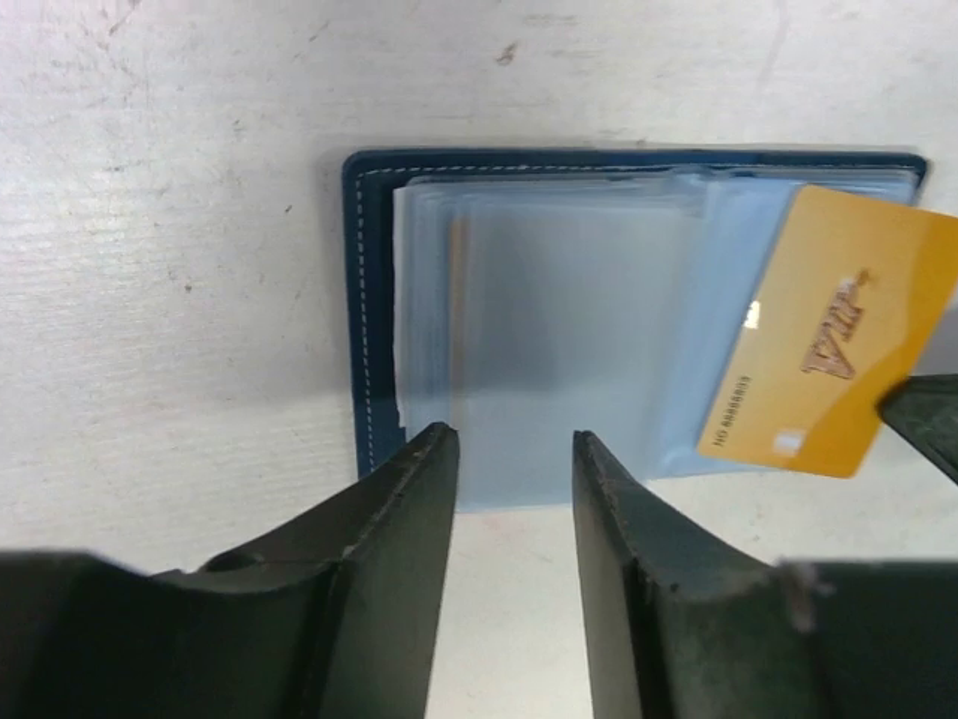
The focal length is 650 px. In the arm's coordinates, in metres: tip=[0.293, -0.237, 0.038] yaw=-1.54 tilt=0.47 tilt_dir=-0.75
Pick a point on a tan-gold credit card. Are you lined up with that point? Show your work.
Tan-gold credit card: at (870, 258)
Spot straight below the gripper: (478, 376)
Offset right in the image ≈ 0.107 m
Offset up in the image ≈ 0.026 m
Image right, in the arm's axes = (cos(yaw), sin(yaw)) = (cos(-1.54), sin(-1.54)) = (0.031, -1.000)
Image up, in the arm's axes = (-sin(yaw), cos(yaw)) = (1.000, 0.031)
Move = offset right · image right + offset up · image up = 0.107 · (0.031, -1.000) + 0.026 · (1.000, 0.031) = (0.029, -0.106) m
Goal = tip + move = (0.293, -0.237) + (0.029, -0.106) = (0.322, -0.343) m
Distance to move = √(0.029² + (-0.106)²) = 0.110 m
Lined up (within 0.02 m)? 0.110 ≥ 0.02, so no
